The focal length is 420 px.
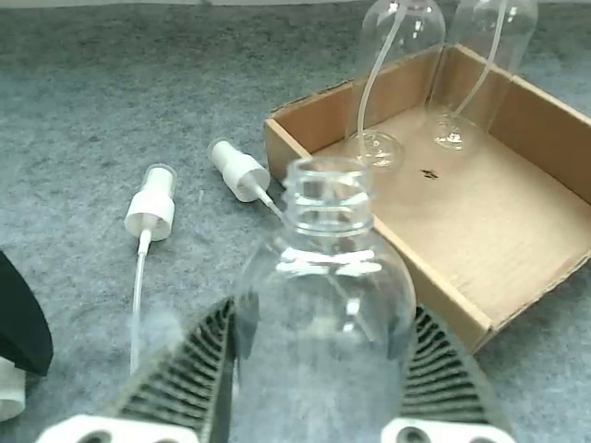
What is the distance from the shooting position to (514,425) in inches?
6.78

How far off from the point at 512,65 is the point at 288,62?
0.171 metres

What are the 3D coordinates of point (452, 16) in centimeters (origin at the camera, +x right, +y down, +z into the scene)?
(13.7, -19.4, 39.3)

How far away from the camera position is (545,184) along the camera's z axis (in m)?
0.259

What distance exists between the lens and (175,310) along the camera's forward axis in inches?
7.83

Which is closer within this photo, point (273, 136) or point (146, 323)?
point (146, 323)

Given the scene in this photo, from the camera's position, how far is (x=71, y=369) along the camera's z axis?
18.1 centimetres

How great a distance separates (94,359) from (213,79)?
218mm

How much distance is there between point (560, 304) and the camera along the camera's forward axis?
20.9 cm

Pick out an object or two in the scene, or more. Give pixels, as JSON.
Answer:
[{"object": "uncapped bottle", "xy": [323, 278]}]

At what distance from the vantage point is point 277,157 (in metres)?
0.234

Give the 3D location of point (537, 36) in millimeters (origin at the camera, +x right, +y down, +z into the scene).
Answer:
(209, -168, 377)

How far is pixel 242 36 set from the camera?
1.173 feet

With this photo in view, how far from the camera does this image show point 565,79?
335 millimetres

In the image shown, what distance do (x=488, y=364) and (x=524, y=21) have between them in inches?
6.76

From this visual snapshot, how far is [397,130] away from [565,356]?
6.53 inches

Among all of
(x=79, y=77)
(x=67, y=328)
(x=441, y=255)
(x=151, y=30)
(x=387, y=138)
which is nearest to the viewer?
(x=67, y=328)

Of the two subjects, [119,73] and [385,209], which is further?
[119,73]
